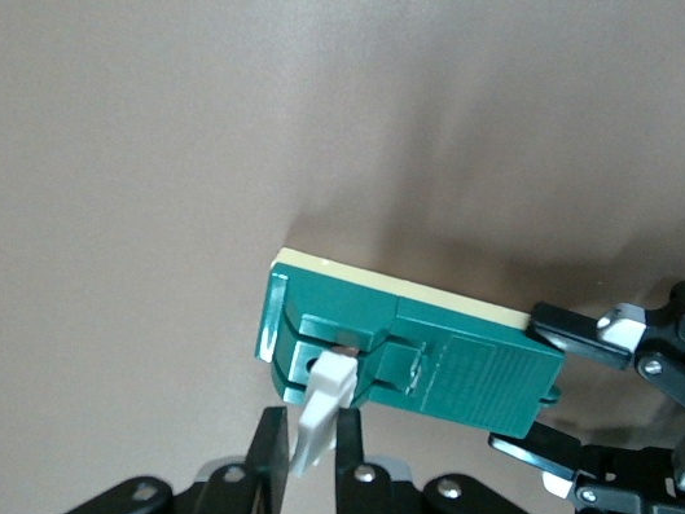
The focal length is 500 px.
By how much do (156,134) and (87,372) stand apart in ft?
0.431

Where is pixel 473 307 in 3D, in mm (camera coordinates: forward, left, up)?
(197, -51, -20)

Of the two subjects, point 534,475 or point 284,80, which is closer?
point 284,80

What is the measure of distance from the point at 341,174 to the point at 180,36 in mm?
79

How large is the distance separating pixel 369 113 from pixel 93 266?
143 mm

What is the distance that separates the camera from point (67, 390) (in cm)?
25.9

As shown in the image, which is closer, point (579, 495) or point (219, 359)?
point (579, 495)

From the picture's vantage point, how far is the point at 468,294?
8.32 inches

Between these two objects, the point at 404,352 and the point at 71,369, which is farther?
the point at 71,369

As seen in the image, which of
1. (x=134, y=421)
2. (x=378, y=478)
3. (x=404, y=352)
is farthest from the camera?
(x=134, y=421)

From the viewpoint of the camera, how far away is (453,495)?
0.106 m

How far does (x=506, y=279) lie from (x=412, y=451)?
0.101 meters

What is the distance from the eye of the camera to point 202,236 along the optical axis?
0.217 metres

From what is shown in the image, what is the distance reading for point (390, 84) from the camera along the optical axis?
7.27 inches

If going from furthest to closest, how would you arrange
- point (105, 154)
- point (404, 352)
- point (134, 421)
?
point (134, 421) > point (105, 154) > point (404, 352)

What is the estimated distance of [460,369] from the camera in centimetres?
19.0

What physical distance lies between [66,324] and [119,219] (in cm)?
6.7

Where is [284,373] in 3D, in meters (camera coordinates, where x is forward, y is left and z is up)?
(0.189, 0.022, -0.044)

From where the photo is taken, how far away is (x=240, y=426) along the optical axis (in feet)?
0.831

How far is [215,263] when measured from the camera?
221mm

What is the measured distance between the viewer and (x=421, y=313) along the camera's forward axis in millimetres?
187

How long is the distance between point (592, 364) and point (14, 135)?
0.267 metres

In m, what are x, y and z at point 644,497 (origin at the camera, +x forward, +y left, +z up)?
(0.194, -0.118, -0.094)
